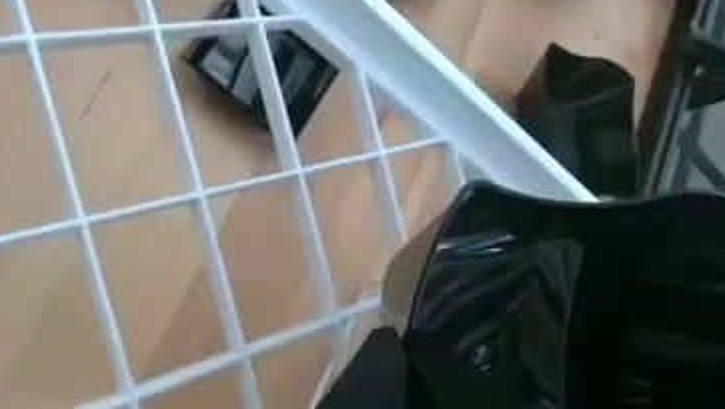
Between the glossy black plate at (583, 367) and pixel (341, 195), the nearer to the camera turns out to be the glossy black plate at (583, 367).
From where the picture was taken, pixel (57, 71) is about 0.263 m away.
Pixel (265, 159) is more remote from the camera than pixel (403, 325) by 0.211 m.
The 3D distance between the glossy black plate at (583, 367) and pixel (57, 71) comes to 0.231 m.
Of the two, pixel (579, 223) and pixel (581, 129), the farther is pixel (581, 129).
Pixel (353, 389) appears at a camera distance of 0.076 m.
